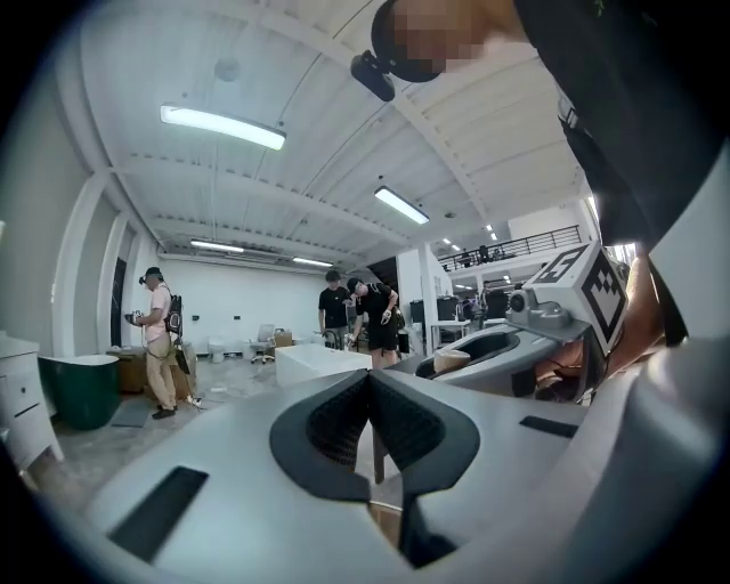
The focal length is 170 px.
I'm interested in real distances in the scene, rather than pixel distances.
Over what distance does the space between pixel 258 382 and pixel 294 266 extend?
3.427 m

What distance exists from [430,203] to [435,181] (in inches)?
23.65

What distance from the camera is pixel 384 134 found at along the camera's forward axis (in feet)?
5.033

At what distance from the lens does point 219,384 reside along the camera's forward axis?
6.759 feet

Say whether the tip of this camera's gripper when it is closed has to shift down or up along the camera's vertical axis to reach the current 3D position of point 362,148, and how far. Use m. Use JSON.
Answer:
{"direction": "up", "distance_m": 1.741}

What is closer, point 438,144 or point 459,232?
point 438,144

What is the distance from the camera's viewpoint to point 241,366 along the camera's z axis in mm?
3170

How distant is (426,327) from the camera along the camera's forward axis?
3996mm

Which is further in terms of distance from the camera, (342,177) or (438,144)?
(342,177)

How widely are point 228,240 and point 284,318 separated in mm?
2687

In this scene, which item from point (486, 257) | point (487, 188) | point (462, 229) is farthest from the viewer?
point (486, 257)

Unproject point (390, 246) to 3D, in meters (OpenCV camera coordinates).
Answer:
(0.691, -1.212, 4.871)

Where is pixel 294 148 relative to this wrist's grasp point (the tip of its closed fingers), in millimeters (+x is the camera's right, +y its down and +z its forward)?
(-862, -1719, 1512)

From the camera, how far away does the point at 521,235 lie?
22.983ft

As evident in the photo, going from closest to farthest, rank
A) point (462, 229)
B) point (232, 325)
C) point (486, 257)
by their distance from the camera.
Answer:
point (462, 229) < point (232, 325) < point (486, 257)

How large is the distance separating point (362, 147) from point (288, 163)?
981mm

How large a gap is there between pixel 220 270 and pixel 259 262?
1.131 metres

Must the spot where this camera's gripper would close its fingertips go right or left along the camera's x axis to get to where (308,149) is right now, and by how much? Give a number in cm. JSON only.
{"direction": "left", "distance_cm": 70.6}

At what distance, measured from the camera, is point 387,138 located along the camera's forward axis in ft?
5.250

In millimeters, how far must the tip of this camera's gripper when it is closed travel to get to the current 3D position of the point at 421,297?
5259

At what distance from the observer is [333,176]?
2179 millimetres

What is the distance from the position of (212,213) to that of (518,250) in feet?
39.168

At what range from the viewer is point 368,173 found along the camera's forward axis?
2.176 meters

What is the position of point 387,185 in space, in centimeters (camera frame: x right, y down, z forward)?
(31.9, -161.5, 243.8)

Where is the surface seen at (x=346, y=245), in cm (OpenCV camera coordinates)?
(-58.1, -121.5, 475.6)

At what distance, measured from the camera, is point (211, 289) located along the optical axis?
3736 millimetres

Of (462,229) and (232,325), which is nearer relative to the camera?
(462,229)
